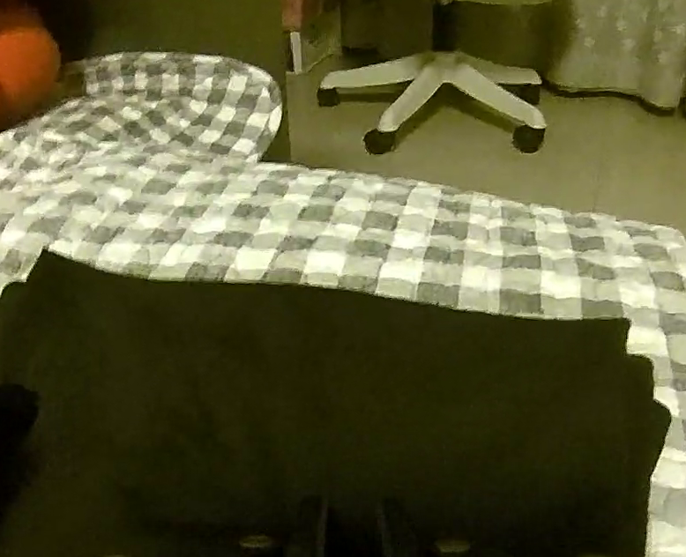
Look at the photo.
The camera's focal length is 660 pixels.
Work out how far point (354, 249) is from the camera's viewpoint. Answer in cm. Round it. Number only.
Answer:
30
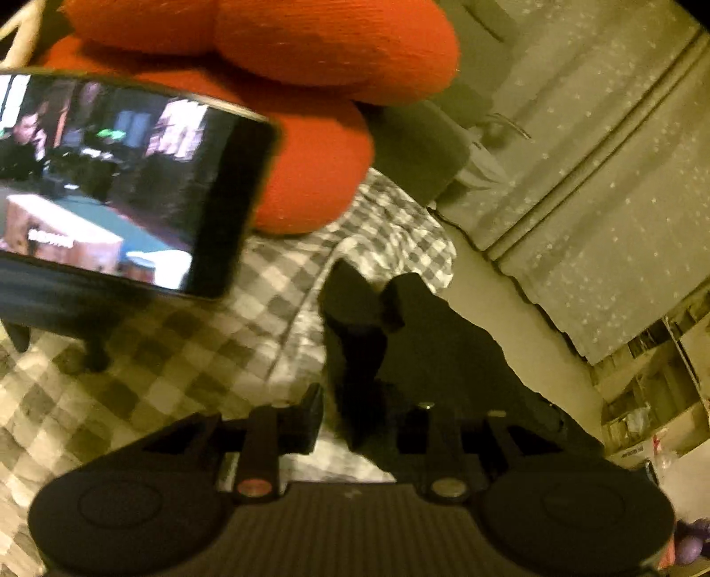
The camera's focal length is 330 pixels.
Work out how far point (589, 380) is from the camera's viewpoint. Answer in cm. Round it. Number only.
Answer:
186
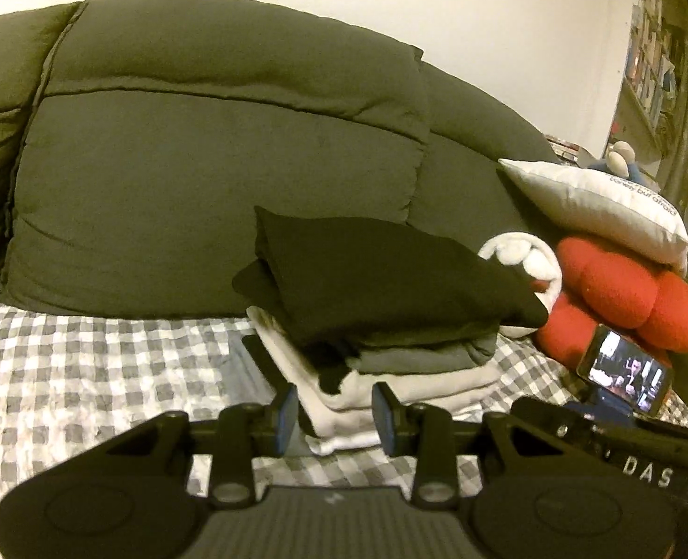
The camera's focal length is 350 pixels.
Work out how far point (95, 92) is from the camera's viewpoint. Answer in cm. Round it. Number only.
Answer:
34
